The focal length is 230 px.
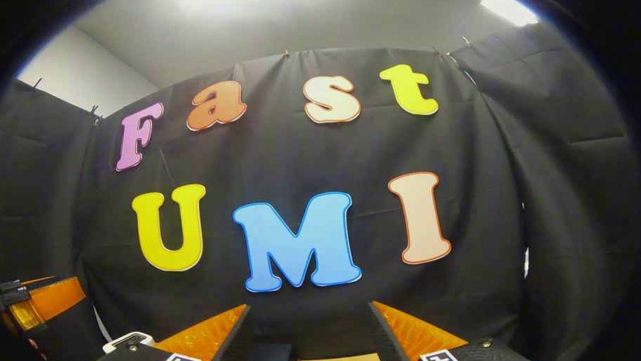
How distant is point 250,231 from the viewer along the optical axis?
601 millimetres

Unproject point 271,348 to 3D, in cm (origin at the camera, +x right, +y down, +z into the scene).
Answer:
(-11.7, 47.2, 40.4)

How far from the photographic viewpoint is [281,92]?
2.380 feet

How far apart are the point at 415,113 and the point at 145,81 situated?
2504mm

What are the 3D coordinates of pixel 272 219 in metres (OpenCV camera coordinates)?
(-0.134, 0.122, 0.608)

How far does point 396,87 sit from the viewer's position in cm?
71.7

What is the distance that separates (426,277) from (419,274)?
0.03 m

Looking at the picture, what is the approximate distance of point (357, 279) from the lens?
1.844 feet

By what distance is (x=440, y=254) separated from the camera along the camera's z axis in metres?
0.57

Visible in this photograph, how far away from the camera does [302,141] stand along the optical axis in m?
0.67

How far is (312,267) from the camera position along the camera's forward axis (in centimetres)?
57.7

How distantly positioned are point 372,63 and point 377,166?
0.50m

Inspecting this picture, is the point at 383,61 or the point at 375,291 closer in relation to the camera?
the point at 375,291

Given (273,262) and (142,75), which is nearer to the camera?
(273,262)

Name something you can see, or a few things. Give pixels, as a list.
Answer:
- toaster (128,341)

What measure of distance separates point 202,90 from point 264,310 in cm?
92.0

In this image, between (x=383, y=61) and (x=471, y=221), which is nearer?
(x=471, y=221)

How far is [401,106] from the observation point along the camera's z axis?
693mm
